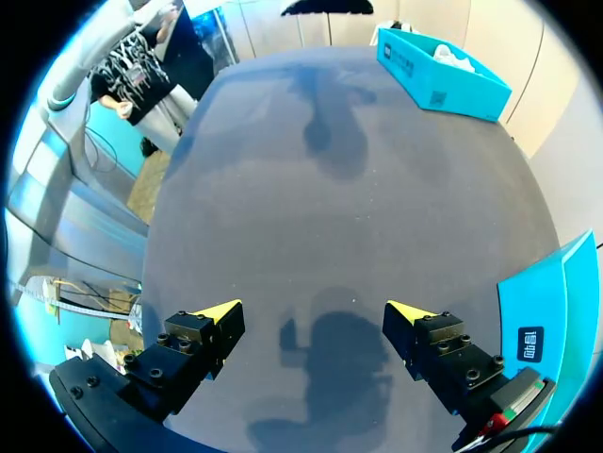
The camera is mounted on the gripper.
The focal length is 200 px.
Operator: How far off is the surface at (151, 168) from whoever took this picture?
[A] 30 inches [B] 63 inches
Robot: [B] 63 inches
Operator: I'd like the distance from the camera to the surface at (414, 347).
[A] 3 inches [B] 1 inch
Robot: [A] 3 inches
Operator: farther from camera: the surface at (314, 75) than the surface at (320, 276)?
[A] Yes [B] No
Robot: [A] Yes
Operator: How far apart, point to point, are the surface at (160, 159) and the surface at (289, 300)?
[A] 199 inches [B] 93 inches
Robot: [B] 93 inches
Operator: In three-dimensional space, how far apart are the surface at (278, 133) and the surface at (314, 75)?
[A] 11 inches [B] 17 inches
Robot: [A] 11 inches
